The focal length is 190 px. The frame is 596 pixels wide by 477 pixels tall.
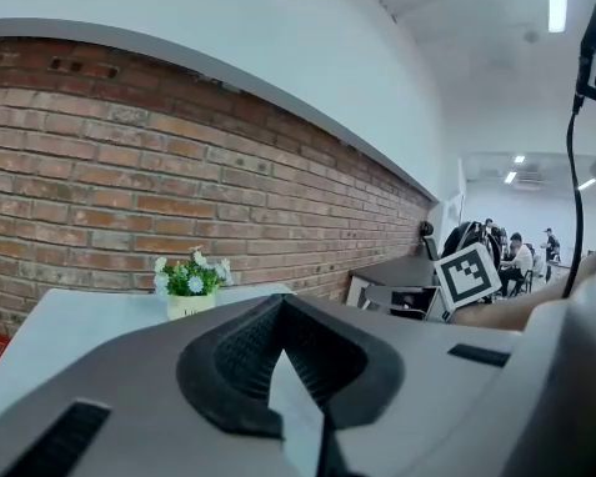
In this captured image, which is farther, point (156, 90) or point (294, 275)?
point (294, 275)

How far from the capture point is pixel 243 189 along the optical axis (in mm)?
592

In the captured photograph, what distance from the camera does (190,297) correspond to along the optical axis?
0.40 meters

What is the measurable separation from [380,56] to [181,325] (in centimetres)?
138.2

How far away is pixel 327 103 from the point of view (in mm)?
569

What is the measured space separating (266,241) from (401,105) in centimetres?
121.6

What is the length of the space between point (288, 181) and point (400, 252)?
1.43 metres

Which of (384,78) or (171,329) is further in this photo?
(384,78)

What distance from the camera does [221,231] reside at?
1.903 ft

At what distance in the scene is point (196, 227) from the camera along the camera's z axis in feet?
1.72

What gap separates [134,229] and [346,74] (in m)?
0.96

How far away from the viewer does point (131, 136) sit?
0.34 metres

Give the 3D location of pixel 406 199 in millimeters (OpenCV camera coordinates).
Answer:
(977, -322, 1562)

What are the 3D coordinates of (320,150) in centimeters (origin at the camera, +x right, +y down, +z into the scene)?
(10.6, -38.8, 77.7)

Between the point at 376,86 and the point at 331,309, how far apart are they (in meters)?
1.12

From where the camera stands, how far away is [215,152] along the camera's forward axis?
50.1 centimetres

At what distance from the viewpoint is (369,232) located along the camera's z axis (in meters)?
1.20

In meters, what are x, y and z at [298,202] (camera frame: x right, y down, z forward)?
(0.001, -0.145, 0.759)

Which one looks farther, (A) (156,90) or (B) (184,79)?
(B) (184,79)

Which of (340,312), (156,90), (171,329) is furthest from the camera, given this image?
(156,90)

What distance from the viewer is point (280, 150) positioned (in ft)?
2.12

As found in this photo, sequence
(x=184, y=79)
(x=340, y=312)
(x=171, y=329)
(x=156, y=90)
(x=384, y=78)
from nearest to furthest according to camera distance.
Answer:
(x=171, y=329)
(x=340, y=312)
(x=156, y=90)
(x=184, y=79)
(x=384, y=78)

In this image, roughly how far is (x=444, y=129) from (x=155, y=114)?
3.06 m
